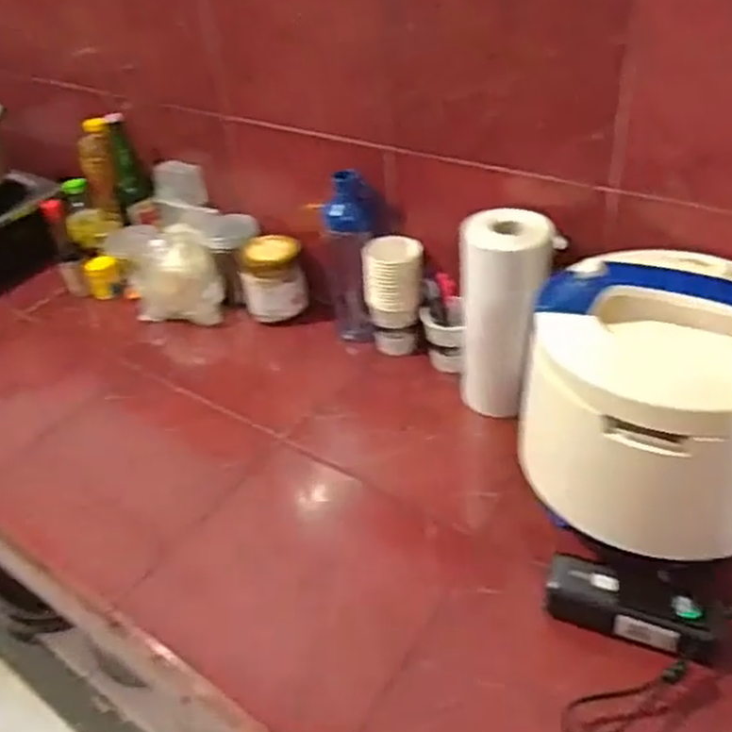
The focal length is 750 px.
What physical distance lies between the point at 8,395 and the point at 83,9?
0.65m

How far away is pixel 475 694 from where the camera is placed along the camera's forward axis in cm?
71.7

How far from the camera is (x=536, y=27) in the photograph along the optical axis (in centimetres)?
78.3

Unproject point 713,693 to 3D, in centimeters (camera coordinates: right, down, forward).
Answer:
(30.5, 28.7, 69.9)

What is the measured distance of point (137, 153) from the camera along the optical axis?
4.104 ft

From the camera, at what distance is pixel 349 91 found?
3.219ft

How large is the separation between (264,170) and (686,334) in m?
0.68

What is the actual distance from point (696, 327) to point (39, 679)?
1.50m

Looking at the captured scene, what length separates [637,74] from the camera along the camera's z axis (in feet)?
2.48

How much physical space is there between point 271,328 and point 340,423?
25.4 cm

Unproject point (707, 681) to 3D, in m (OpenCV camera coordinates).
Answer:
(0.303, 0.279, 0.705)

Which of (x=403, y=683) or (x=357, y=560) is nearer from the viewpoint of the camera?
(x=403, y=683)

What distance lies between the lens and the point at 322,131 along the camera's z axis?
1.03m

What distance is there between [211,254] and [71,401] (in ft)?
1.06

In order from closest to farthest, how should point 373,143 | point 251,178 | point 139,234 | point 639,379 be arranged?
point 639,379
point 373,143
point 251,178
point 139,234

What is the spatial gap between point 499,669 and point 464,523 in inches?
7.46

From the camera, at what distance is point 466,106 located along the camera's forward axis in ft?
2.94

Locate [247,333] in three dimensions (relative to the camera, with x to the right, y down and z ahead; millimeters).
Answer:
(-195, -54, 1230)

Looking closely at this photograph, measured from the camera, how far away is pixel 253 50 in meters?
1.04

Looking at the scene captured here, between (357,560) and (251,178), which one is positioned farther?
(251,178)

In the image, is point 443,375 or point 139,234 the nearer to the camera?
point 443,375

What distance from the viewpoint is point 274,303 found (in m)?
1.16

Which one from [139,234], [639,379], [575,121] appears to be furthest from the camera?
[139,234]
